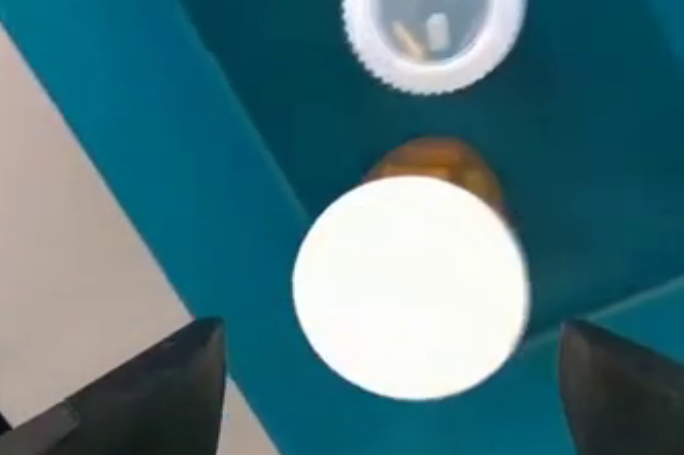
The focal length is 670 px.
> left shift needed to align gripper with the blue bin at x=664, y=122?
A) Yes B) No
B) No
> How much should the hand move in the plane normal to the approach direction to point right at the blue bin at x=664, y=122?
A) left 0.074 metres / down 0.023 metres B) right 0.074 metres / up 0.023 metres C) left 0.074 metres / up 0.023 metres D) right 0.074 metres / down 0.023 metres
B) right 0.074 metres / up 0.023 metres
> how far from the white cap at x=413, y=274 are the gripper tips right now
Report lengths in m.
0.013 metres.
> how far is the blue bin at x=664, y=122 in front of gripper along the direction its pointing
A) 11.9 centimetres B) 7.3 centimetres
B) 7.3 centimetres
